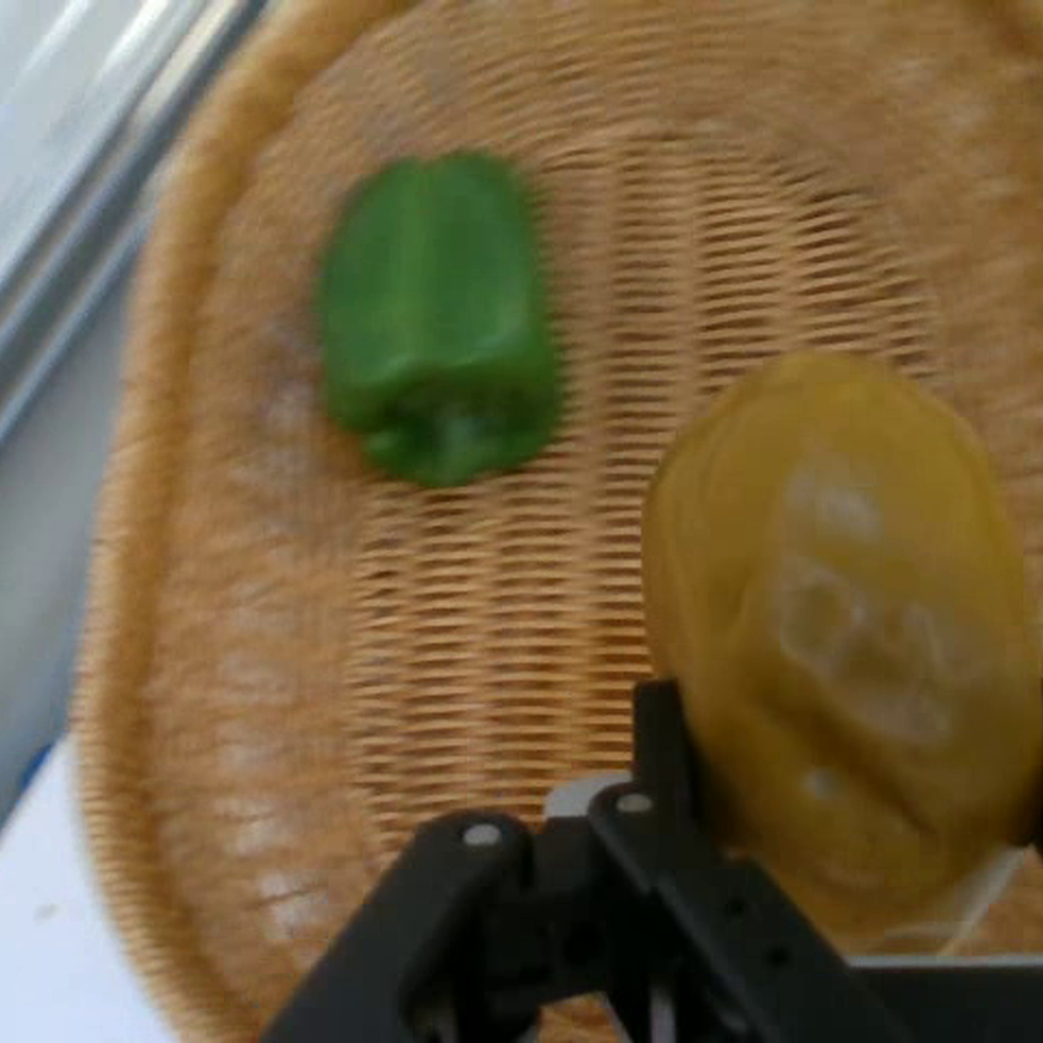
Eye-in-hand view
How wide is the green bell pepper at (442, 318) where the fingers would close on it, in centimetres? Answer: 6.1 cm
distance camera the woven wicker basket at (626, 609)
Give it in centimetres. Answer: 37.0 cm
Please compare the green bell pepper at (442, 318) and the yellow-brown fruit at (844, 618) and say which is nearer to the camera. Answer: The yellow-brown fruit
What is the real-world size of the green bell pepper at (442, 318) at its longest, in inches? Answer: 3.6 in
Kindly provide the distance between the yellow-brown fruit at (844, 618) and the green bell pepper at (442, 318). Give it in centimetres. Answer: 20.6 cm
